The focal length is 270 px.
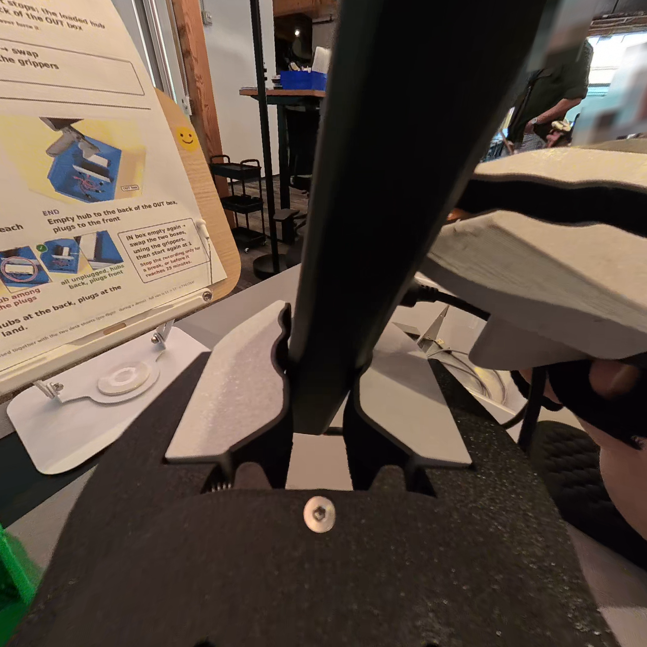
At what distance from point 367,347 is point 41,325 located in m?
0.297

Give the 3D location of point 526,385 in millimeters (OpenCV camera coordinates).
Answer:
(102, 31, 136)

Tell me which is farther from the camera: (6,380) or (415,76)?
(6,380)

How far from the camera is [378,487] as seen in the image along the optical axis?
2.22 inches

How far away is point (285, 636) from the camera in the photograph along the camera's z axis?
0.037 m

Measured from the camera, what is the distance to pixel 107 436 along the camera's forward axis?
31.9 cm

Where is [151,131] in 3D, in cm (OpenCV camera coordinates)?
(-17.9, -20.0, 28.3)

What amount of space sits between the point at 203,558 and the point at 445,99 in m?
0.077

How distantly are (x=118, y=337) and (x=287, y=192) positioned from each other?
2.530 m

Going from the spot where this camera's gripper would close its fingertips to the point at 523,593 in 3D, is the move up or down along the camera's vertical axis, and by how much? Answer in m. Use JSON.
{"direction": "down", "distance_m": 0.049}

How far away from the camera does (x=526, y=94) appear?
7.094ft

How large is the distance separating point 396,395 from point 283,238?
2838 mm

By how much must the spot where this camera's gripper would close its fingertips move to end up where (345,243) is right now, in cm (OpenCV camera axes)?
(0.5, -0.7, -9.2)

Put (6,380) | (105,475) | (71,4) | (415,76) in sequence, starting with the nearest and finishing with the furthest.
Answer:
1. (415,76)
2. (105,475)
3. (6,380)
4. (71,4)

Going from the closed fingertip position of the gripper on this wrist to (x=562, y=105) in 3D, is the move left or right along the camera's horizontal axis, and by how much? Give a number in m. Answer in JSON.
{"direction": "right", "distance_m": 1.943}

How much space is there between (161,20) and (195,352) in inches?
193.47

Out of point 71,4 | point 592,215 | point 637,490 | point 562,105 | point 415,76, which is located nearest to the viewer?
point 415,76

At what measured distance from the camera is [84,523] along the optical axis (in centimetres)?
5.1

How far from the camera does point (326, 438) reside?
0.338 m

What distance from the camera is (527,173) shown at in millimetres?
76

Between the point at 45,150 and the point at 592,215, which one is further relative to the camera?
the point at 45,150

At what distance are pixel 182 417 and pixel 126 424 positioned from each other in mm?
347

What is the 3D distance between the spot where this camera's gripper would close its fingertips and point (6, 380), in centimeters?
25.6

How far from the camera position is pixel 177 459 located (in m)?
0.062

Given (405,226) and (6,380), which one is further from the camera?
(6,380)

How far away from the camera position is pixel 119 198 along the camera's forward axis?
26.8 cm

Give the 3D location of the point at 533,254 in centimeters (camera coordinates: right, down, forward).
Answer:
(4.7, -1.5, 6.0)
